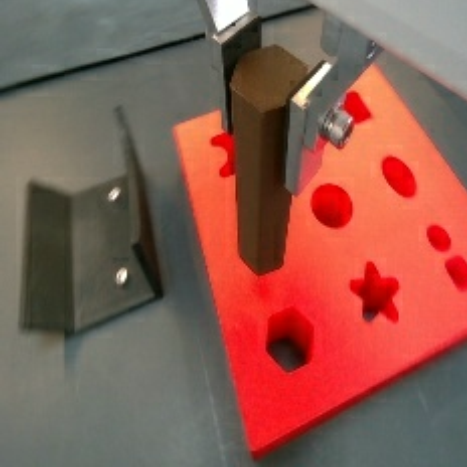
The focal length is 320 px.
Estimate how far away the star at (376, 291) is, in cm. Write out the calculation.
Actual size ≈ 3.3 cm
Edges: (353, 291), (397, 291)
Apparent size = 397 - 353 = 44 px
Depth = focal length × actual size / apparent size = 320 × 3.3 / 44 = 24.0 cm
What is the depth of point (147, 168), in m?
0.353
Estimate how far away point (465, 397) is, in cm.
24.6
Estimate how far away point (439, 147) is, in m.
0.362
